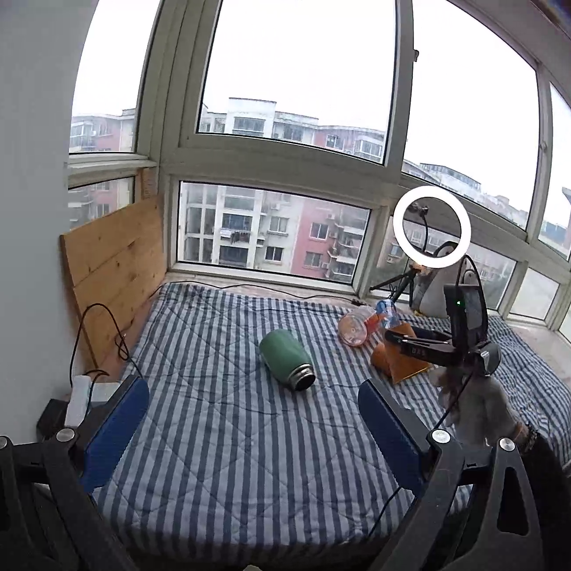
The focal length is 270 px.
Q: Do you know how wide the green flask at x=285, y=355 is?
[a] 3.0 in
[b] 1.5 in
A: [a]
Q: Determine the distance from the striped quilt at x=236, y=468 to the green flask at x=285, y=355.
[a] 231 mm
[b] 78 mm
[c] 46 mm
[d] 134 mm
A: [a]
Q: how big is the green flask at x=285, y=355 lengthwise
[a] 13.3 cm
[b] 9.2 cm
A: [a]
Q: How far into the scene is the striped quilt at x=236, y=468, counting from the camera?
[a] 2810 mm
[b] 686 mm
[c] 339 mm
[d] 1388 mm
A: [c]
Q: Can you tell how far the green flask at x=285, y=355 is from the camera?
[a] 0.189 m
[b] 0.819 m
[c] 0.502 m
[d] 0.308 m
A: [c]
